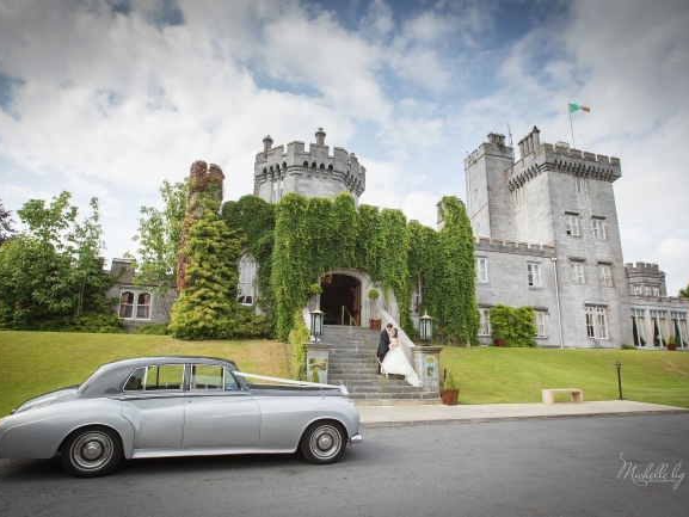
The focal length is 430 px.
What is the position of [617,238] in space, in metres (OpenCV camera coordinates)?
(21.63, -1.61, 34.06)

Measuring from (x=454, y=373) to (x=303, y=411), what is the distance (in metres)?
12.6

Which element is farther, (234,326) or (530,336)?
(530,336)

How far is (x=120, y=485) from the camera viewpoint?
5169 millimetres

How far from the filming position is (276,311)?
831 inches

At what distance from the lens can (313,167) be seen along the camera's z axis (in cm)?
2871

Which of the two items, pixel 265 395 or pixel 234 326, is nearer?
pixel 265 395

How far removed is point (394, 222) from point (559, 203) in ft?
57.4

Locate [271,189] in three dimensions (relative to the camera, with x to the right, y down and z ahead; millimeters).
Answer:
(-5027, -4785, 29635)

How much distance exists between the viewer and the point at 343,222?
22.5m

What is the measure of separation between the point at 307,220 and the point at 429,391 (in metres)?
10.6

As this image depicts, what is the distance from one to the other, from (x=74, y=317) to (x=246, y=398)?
21.3 meters

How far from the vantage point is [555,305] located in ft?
102

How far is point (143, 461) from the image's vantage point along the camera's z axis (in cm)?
636

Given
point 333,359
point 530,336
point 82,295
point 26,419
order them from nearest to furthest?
1. point 26,419
2. point 333,359
3. point 82,295
4. point 530,336

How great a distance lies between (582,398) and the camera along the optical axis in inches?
581

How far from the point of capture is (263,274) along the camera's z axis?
22.4 meters

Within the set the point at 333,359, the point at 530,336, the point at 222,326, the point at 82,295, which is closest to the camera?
the point at 333,359

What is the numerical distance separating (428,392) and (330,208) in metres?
11.1

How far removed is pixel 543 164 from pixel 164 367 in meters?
34.0

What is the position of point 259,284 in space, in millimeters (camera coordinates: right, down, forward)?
(-4381, 1355, 22185)

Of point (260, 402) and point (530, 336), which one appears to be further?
point (530, 336)

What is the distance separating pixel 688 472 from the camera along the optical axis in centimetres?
621
